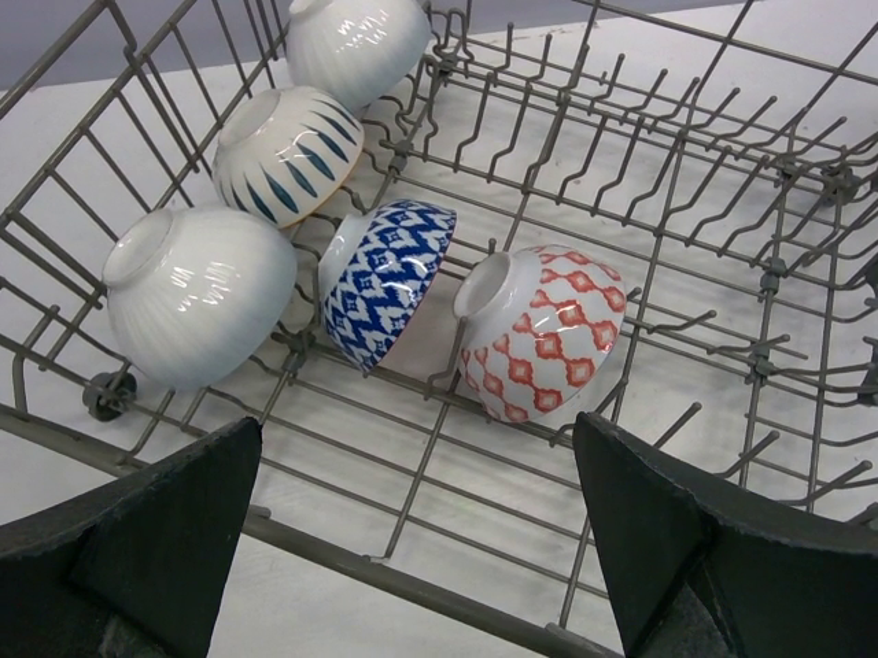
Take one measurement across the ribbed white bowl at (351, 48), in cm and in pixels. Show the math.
Physical size ≈ 9.6 cm
Edges: (287, 55), (420, 55)
Apparent size = 420 - 287 = 133 px
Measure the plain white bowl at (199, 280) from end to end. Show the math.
Physical size ≈ 10.4 cm
Edges: (125, 356), (261, 220)
Apparent size = sqrt((261 - 125)^2 + (356 - 220)^2) = 192 px
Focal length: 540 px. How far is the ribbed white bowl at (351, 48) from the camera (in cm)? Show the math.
Distance from the camera = focal length * physical size / apparent size = 540 * 9.6 / 133 = 39.0 cm
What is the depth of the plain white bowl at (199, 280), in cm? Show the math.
Distance from the camera = focal length * physical size / apparent size = 540 * 10.4 / 192 = 29.2 cm
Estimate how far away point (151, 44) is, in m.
0.296
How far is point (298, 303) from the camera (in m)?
0.379
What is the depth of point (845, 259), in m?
0.395
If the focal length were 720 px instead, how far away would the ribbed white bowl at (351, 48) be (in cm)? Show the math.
Distance from the camera = focal length * physical size / apparent size = 720 * 9.6 / 133 = 52.0 cm
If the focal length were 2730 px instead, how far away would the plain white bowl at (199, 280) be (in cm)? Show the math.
Distance from the camera = focal length * physical size / apparent size = 2730 * 10.4 / 192 = 147.9 cm
